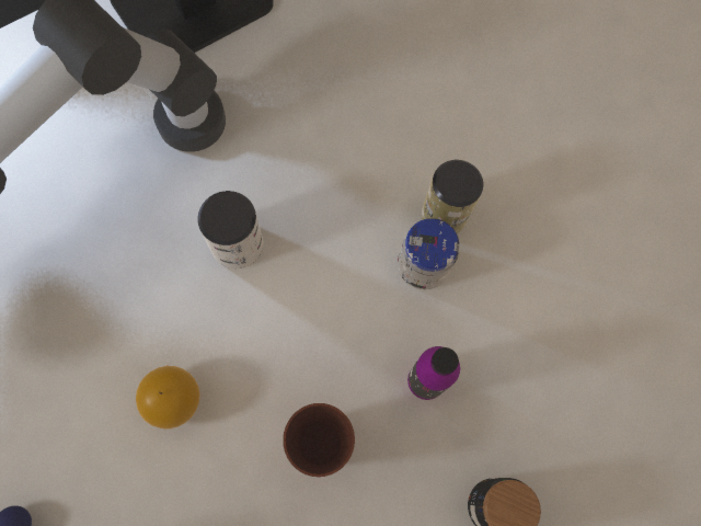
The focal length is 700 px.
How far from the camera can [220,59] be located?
1.09m

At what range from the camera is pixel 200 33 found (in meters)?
1.09

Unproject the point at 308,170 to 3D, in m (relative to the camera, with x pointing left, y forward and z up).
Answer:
(0.062, 1.034, 0.136)

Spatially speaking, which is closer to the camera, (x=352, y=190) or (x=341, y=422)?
(x=341, y=422)

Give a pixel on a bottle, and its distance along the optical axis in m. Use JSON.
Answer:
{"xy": [434, 373], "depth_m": 0.809}

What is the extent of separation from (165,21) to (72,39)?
391mm

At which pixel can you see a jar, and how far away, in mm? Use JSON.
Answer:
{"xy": [503, 503], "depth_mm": 806}

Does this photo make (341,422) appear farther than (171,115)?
No

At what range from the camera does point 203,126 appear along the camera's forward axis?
101.2cm

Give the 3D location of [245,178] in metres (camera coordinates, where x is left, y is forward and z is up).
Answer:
(0.153, 1.028, 0.124)

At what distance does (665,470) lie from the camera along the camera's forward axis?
0.92 m

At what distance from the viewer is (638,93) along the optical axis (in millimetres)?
1088

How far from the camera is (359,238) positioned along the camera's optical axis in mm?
1005

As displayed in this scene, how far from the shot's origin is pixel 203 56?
1086 mm

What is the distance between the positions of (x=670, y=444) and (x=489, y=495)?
29.2 cm

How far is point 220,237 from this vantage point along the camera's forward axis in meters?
0.88

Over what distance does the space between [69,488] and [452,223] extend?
60.3 cm

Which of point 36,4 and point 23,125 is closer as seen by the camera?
point 23,125

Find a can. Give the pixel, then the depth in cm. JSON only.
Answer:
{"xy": [454, 193], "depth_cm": 89.7}

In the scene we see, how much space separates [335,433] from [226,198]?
0.34 meters
